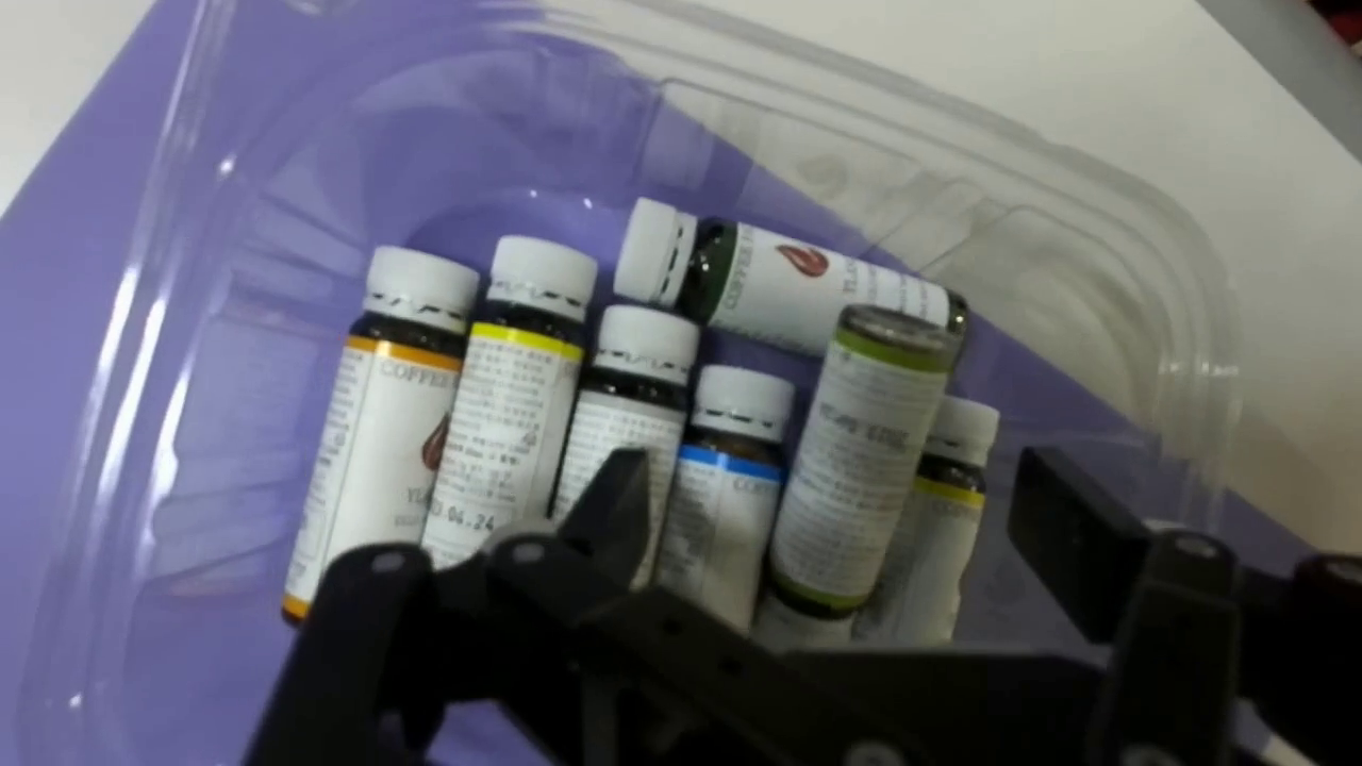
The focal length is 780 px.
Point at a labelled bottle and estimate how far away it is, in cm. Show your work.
Pixel: (385, 429)
Edge pixels: (323, 429), (440, 457)
Span in pixels = sqrt((440 - 323)^2 + (457 - 429)^2) = 120 px
Physical span ≈ 2.3 cm
Distance from the camera = focal length * physical span / span in pixels = 780 * 2.3 / 120 = 14.9 cm
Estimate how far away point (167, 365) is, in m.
0.167
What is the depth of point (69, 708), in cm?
16.4
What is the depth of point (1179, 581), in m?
0.105
